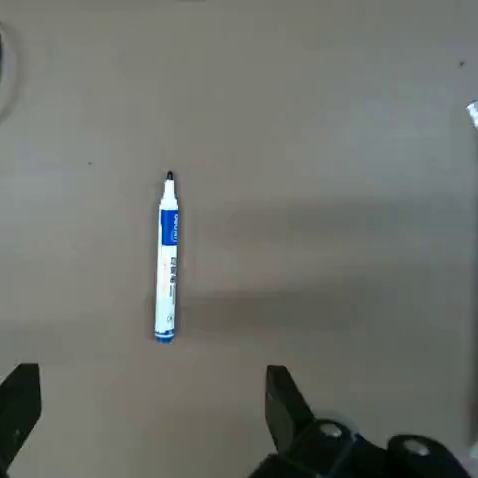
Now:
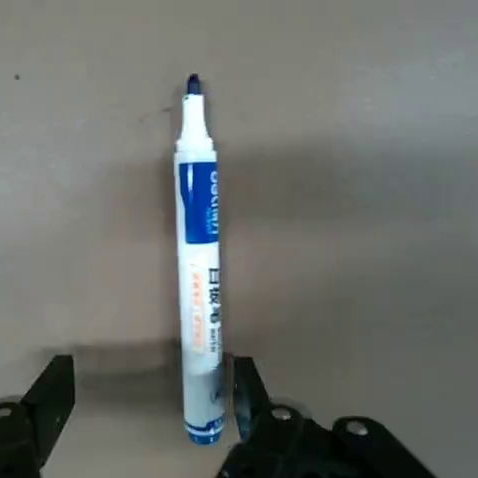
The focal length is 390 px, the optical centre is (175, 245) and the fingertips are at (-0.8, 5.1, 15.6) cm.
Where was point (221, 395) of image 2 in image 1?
[173, 318]
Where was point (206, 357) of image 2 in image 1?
[167, 300]
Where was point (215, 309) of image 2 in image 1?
[172, 276]
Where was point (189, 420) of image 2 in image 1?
[157, 330]
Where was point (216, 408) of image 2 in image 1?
[170, 325]
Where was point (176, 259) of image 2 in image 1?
[157, 255]
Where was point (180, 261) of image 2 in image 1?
[158, 256]
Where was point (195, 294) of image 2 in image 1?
[164, 269]
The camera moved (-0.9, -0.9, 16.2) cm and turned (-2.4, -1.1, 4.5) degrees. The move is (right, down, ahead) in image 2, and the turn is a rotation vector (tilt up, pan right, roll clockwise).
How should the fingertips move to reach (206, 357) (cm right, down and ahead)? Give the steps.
Match in image 1: (167, 300)
Lens distortion: small
With the camera's turn undone = (167, 300) rotated by (2.4, 1.1, -4.5) degrees = (178, 284)
Shift in y = 284 - 357 = -73 px
Pixels from centre = 284 - 245 = 39 px
Depth = (focal length * move down - pixels from centre * move ahead) / shift = (390 * (-0.9) - 39 * 16.2) / (-73) = (-351 - 631.8) / (-73) = -982.8 / (-73) = 13.5 cm
Right of the camera = (x - centre x) * depth / focal length = (206 - 175) * 13.5 / 390 = 1.1 cm
Down from the camera = (y - centre y) * depth / focal length = (357 - 245) * 13.5 / 390 = 3.9 cm
Offset = (right, down, depth) - fingertips = (1.1, 3.9, 13.5) - (-0.8, 5.1, 15.6) = (1.9, -1.2, -2.1) cm
Is that point where the fingertips would close? maybe
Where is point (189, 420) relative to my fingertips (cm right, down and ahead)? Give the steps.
Match in image 1: (157, 330)
Lens distortion: small
With the camera's turn undone = (157, 330) rotated by (2.4, 1.1, -4.5) degrees = (171, 314)
Shift in y = 314 - 420 = -106 px
Pixels from centre = 314 - 245 = 69 px
Depth = (focal length * move down - pixels from centre * move ahead) / shift = (390 * (-0.9) - 69 * 16.2) / (-106) = (-351 - 1117.8) / (-106) = -1468.8 / (-106) = 13.9 cm
Right of the camera = (x - centre x) * depth / focal length = (189 - 175) * 13.9 / 390 = 0.5 cm
Down from the camera = (y - centre y) * depth / focal length = (420 - 245) * 13.9 / 390 = 6.2 cm
Offset = (right, down, depth) - fingertips = (0.5, 6.2, 13.9) - (-0.8, 5.1, 15.6) = (1.3, 1.1, -1.7) cm
Is that point where the fingertips would close? maybe
